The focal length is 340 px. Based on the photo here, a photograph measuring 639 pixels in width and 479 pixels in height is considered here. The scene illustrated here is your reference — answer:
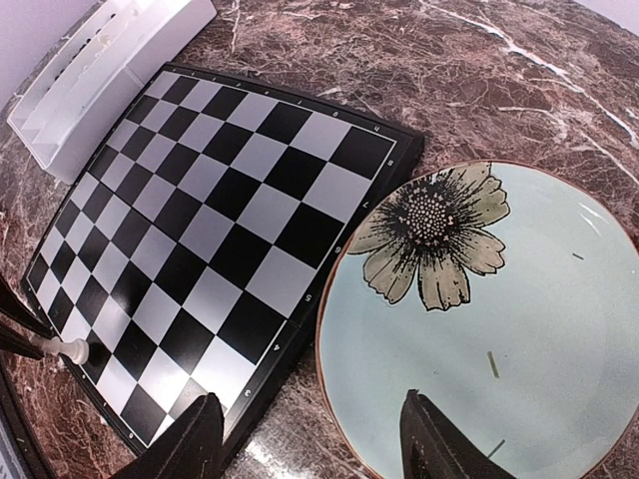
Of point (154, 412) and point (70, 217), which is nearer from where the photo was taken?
point (154, 412)

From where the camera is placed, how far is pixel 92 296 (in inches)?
8.97

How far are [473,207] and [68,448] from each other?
1.207 ft

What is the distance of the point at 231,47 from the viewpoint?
1.021ft

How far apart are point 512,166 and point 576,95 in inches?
4.81

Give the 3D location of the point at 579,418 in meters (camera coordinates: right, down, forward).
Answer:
(0.143, 0.095, 0.125)

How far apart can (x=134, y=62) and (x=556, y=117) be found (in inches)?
15.36

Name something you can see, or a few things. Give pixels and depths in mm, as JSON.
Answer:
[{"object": "painted flower", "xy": [429, 229], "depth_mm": 189}, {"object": "pale green round plate", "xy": [559, 338], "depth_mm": 150}, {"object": "white rectangular tray", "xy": [101, 70], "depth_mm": 351}]

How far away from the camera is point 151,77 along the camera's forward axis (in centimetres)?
30.7

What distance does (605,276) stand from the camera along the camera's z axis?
0.477 ft

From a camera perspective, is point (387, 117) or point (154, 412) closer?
point (154, 412)

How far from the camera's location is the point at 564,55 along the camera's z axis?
0.215m

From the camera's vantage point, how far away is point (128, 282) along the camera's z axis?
222 millimetres

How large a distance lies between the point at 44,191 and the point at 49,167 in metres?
0.082

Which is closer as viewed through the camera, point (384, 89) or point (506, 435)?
point (506, 435)

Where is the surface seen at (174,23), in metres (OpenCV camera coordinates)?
(-0.151, -0.239, 0.305)

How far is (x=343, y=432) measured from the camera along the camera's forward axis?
0.154 meters

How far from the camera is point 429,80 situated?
23.7 centimetres
